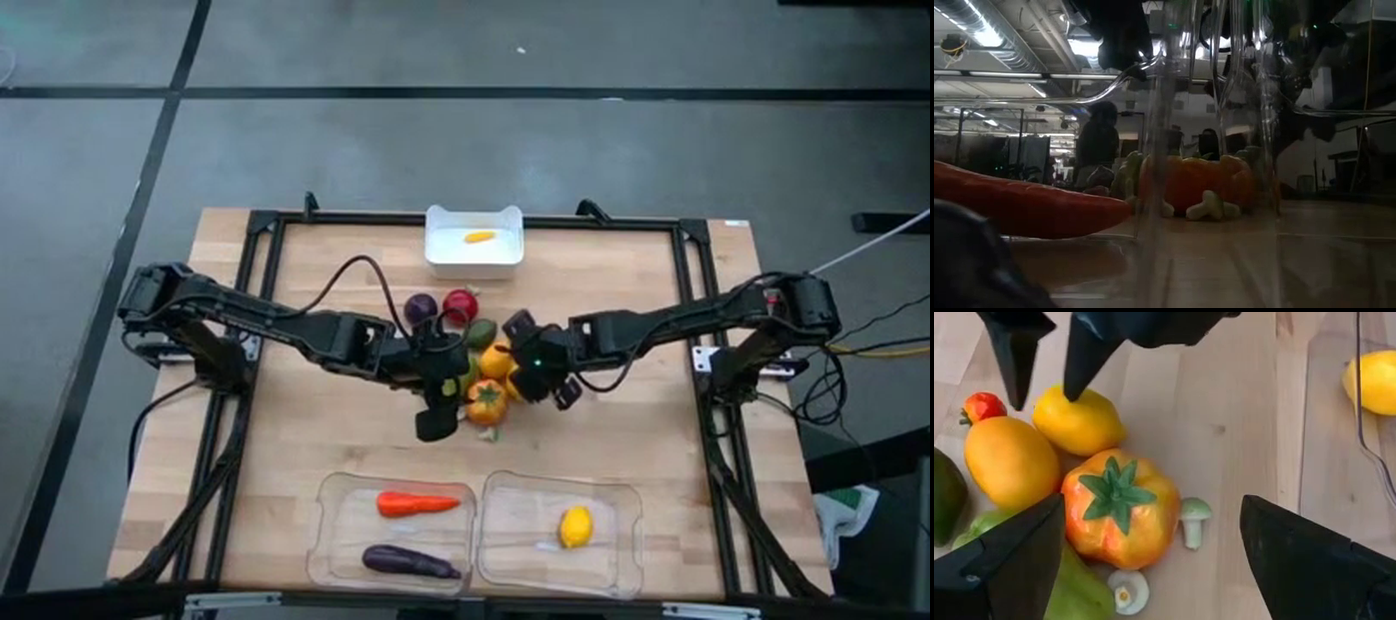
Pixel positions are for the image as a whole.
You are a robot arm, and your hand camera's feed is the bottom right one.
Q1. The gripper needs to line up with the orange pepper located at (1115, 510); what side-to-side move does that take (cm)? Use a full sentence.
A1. Laterally, the orange pepper located at (1115, 510) lies away from the gripper tips by 1.5 centimeters left.

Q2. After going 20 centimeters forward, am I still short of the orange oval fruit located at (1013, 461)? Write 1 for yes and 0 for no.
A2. 0

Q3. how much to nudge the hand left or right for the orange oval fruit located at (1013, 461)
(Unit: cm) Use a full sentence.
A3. Laterally, the orange oval fruit located at (1013, 461) lies away from the gripper tips by 8.3 centimeters left.

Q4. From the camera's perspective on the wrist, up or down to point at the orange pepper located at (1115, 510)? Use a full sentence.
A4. Per the wrist feed, pointing the jaws at the orange pepper located at (1115, 510) needs a move down.

